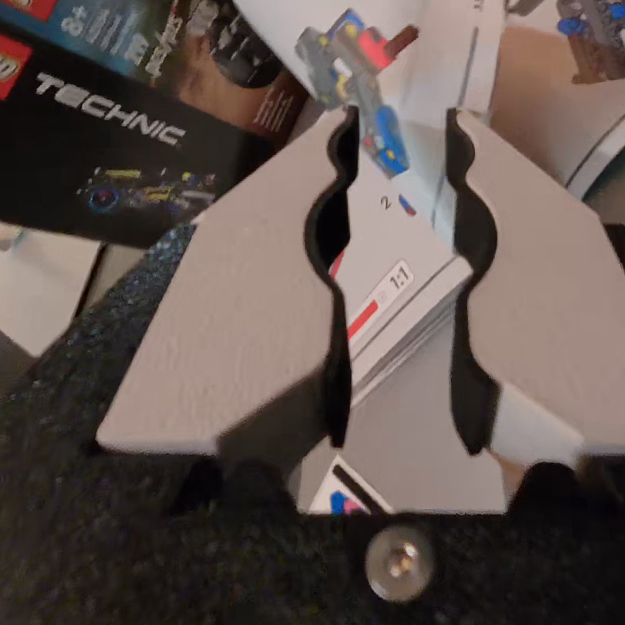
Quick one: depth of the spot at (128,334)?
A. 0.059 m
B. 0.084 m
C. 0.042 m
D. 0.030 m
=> B
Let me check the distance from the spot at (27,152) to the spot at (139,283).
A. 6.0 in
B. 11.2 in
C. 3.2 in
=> A
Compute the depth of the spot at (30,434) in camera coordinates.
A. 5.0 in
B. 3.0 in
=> B
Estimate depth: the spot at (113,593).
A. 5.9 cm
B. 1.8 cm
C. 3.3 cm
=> A
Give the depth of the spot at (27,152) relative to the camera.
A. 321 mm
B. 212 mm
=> B
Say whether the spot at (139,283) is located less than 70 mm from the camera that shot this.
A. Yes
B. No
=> B
